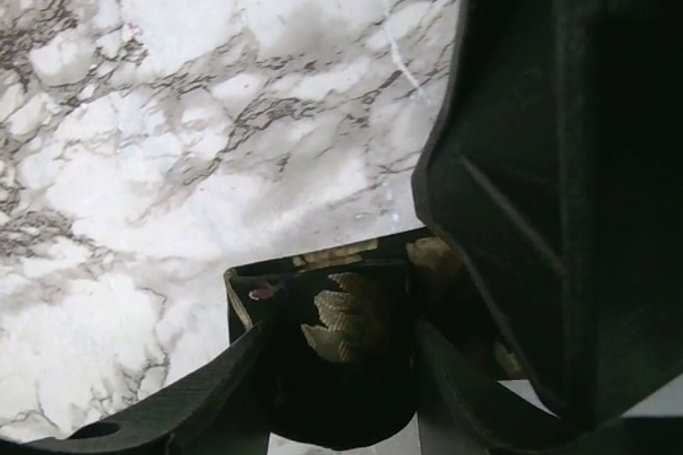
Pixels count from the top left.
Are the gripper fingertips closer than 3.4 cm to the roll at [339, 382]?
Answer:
yes
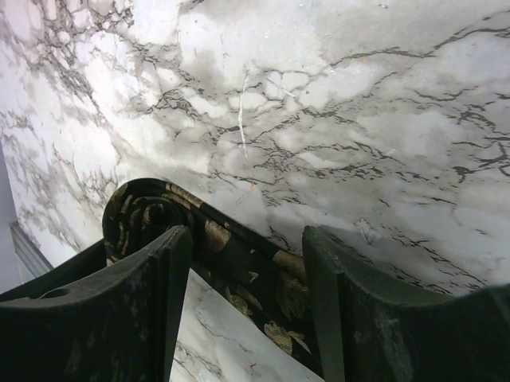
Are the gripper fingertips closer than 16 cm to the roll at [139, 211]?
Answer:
yes
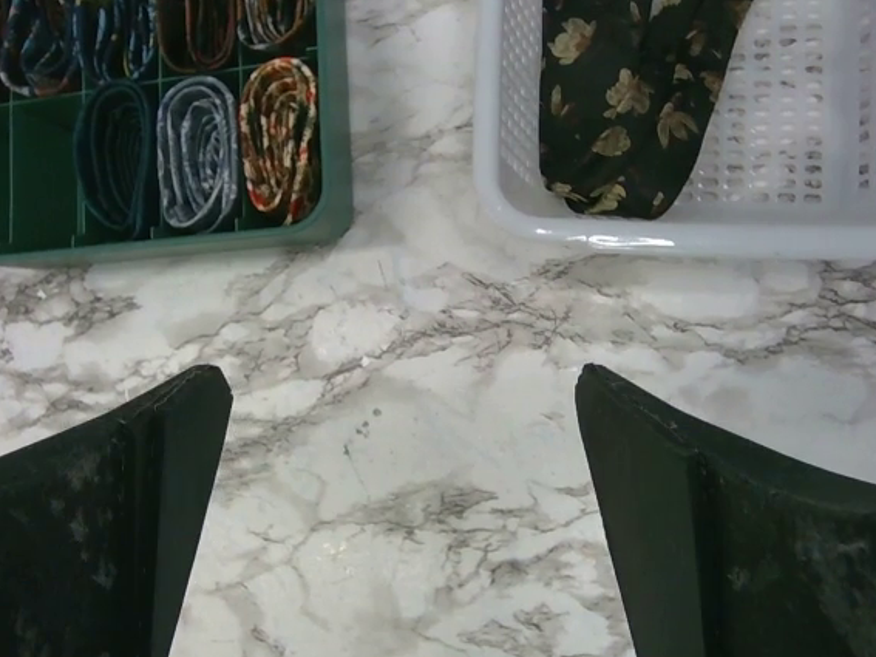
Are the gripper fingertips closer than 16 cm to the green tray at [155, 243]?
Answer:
no
